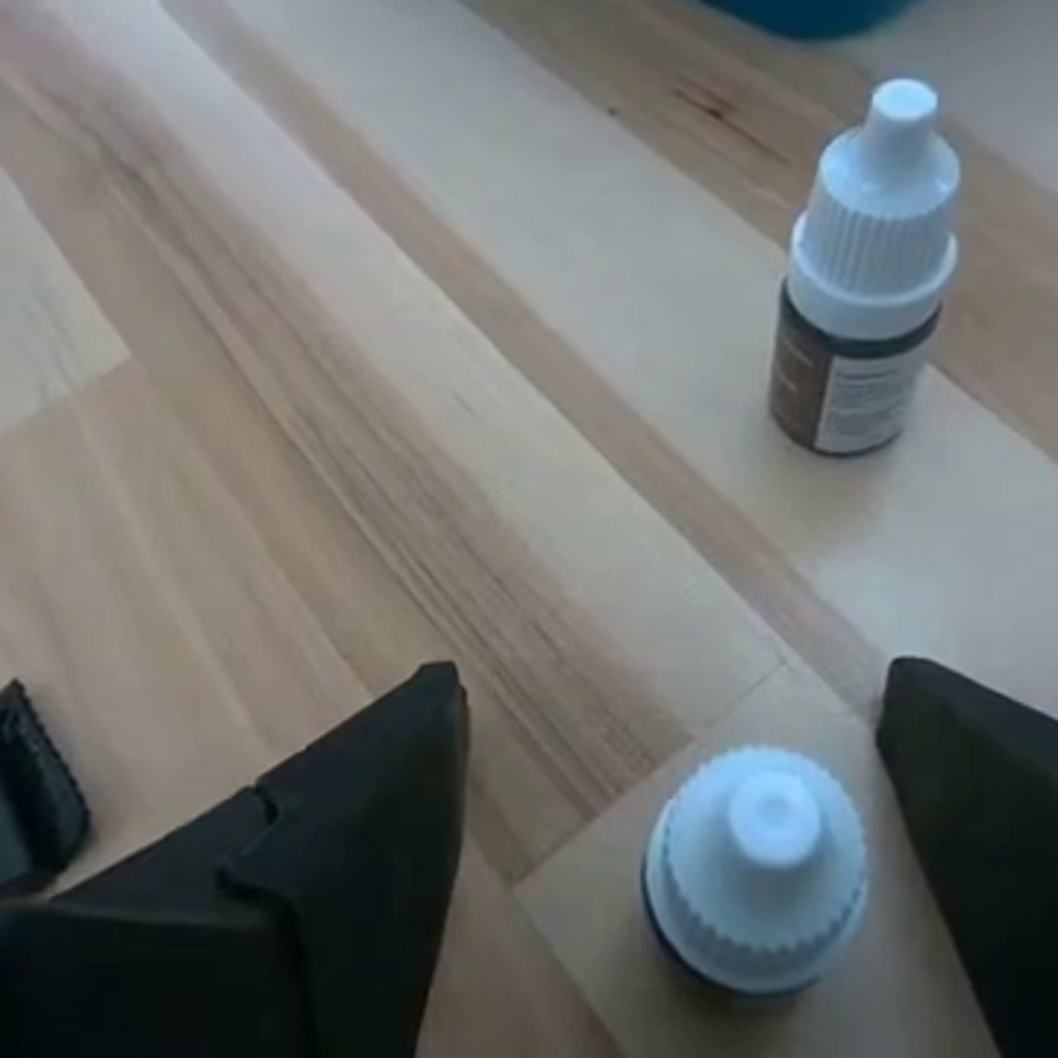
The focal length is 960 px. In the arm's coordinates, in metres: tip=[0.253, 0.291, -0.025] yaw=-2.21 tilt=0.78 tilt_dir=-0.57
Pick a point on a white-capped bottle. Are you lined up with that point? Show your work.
White-capped bottle: at (756, 865)
Spot straight below the gripper: (681, 709)
Offset right in the picture ~ 0.003 m
Offset up in the picture ~ -0.021 m
Picture right, in the arm's axes = (cos(yaw), sin(yaw)) = (cos(-2.21), sin(-2.21)) = (-0.597, -0.803)
Picture up, in the arm's axes = (-sin(yaw), cos(yaw)) = (0.803, -0.597)
Move = offset right * picture right + offset up * picture up = 0.003 * (-0.597, -0.803) + (-0.021) * (0.803, -0.597) = (-0.019, 0.010) m
Goal = tip + move = (0.253, 0.291) + (-0.019, 0.010) = (0.234, 0.301) m
Length of the move = sqrt((-0.019)**2 + 0.010**2) = 0.021 m
Lined up (within 0.02 m)? 0.021 >= 0.02, so no
